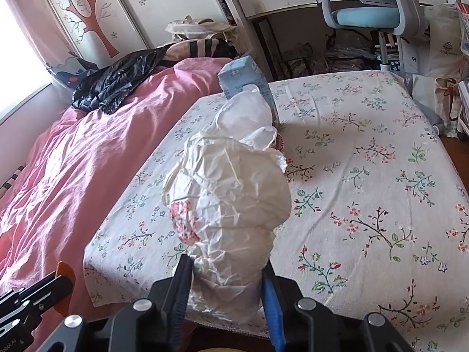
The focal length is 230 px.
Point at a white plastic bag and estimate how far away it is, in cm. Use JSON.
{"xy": [226, 195], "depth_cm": 10.4}
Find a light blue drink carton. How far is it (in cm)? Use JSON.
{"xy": [239, 73], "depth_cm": 27.0}
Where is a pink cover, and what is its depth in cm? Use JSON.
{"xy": [81, 166], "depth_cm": 44.4}
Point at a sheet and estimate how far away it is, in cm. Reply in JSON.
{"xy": [382, 231], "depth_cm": 17.1}
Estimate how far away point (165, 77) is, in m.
0.732
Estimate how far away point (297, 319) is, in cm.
7.4
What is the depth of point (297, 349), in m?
0.064
